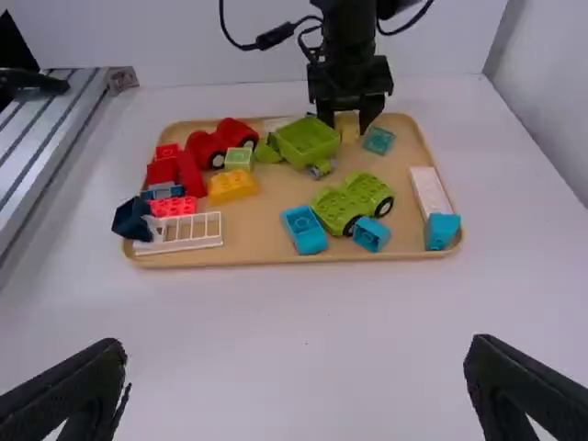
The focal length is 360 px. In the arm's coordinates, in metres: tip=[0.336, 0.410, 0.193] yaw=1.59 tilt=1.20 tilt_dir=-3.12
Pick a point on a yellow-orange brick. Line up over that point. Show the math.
Yellow-orange brick: at (234, 186)
Going straight down, the gripper lands: below the picture
Offset right in the picture ≈ -0.077 m
Offset up in the picture ≈ 0.292 m
Picture right, in the arm's axes = (cos(yaw), sin(yaw)) = (cos(1.59), sin(1.59)) = (-0.019, 1.000)
Picture up, in the arm's axes = (-sin(yaw), cos(yaw)) = (-1.000, -0.019)
Move = offset right · picture right + offset up · picture up = -0.077 · (-0.019, 1.000) + 0.292 · (-1.000, -0.019) = (-0.291, -0.083) m
Target = tip + move = (0.336, 0.410) + (-0.291, -0.083) = (0.045, 0.327) m
Length of the move = √((-0.291)² + (-0.083)²) = 0.303 m
Lined up before moving (within 0.02 m)? 0.303 ≥ 0.02, so no
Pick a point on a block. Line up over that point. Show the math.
Block: at (303, 231)
Going straight down, the gripper lands: below the picture
Offset right in the picture ≈ 0.005 m
Offset up in the picture ≈ 0.221 m
Picture right, in the arm's axes = (cos(yaw), sin(yaw)) = (cos(1.59), sin(1.59)) = (-0.019, 1.000)
Picture up, in the arm's axes = (-sin(yaw), cos(yaw)) = (-1.000, -0.019)
Move = offset right · picture right + offset up · picture up = 0.005 · (-0.019, 1.000) + 0.221 · (-1.000, -0.019) = (-0.221, 0.001) m
Target = tip + move = (0.336, 0.410) + (-0.221, 0.001) = (0.115, 0.411) m
Length of the move = √((-0.221)² + 0.001²) = 0.221 m
Lined up before moving (within 0.02 m)? 0.221 ≥ 0.02, so no
